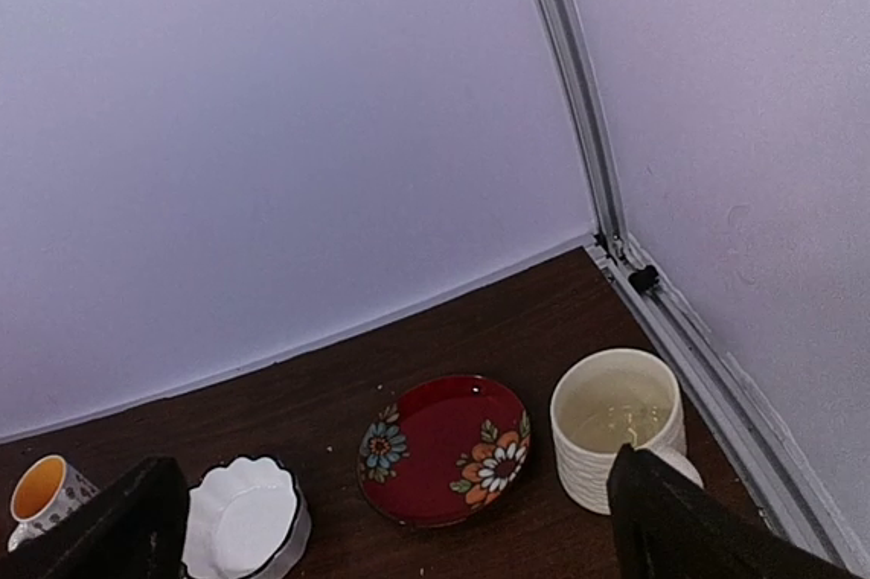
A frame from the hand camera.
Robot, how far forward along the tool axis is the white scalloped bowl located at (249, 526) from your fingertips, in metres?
0.199
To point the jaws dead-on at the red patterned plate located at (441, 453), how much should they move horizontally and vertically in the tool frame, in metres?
right by 0.042, then down by 0.272
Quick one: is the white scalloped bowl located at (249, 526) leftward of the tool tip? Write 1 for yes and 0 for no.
1
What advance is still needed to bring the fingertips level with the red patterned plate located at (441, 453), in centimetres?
23.8
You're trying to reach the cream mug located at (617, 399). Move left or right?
right
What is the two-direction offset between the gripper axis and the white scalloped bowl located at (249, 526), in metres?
left by 0.135, then down by 0.348
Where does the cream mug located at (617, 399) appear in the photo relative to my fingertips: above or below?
above
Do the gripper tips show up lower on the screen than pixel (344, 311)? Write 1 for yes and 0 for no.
1
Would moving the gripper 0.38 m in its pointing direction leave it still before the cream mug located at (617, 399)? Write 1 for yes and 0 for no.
0
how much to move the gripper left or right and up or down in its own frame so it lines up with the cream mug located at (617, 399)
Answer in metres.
right by 0.172, then down by 0.185
